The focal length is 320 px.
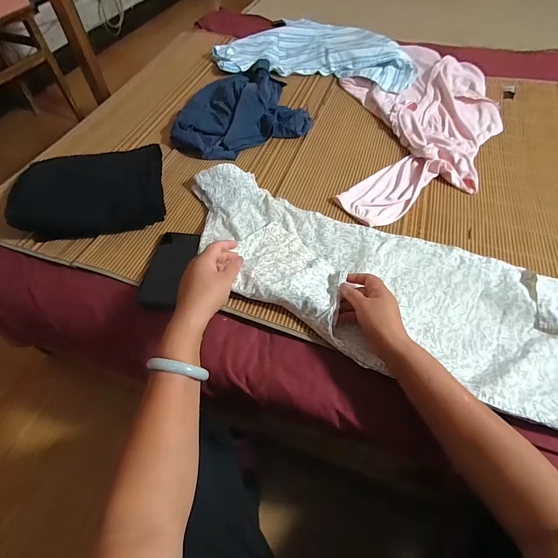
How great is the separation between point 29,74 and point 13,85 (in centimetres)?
8.7

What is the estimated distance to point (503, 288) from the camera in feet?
1.797

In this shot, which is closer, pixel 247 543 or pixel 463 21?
pixel 247 543

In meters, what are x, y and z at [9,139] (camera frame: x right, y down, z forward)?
(-1.331, -0.688, 1.489)

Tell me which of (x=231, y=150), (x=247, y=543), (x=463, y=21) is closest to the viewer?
(x=247, y=543)

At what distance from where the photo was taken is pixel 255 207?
623 millimetres

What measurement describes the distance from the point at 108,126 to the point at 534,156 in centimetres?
106.2

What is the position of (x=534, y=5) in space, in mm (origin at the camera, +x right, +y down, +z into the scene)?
(1039, -1123, 1331)

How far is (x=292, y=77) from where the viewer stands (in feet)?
3.158

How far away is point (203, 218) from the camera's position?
2.066ft

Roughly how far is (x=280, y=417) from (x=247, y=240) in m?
0.316

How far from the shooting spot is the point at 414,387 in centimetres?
40.5

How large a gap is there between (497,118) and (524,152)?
4.56 inches

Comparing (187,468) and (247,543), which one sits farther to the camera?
(247,543)

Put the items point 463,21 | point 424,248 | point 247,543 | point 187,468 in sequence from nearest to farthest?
1. point 187,468
2. point 247,543
3. point 424,248
4. point 463,21

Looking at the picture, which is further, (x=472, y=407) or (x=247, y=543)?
(x=247, y=543)

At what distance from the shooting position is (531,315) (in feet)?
1.699

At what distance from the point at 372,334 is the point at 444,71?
36.30 inches

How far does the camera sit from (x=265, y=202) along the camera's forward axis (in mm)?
624

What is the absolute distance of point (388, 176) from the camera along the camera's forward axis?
0.718m

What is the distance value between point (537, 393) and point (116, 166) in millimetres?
782

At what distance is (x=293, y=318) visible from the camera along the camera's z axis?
0.515 meters

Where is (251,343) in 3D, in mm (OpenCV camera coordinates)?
(-45, 101, 503)
